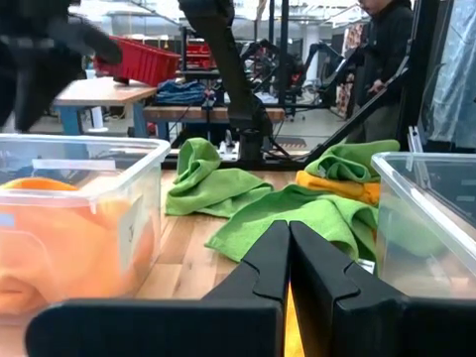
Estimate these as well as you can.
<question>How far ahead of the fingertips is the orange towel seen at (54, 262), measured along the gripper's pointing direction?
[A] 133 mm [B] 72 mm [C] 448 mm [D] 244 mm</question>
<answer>A</answer>
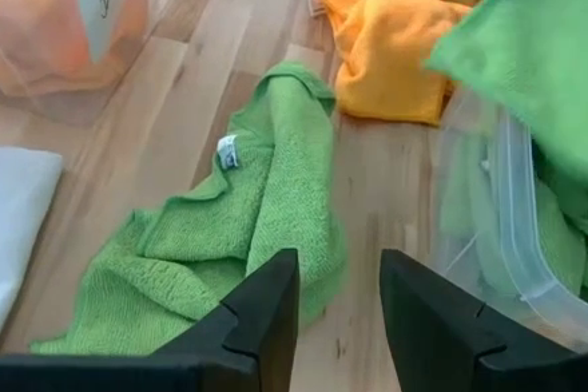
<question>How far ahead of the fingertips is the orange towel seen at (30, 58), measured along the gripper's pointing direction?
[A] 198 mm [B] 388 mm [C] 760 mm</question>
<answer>A</answer>
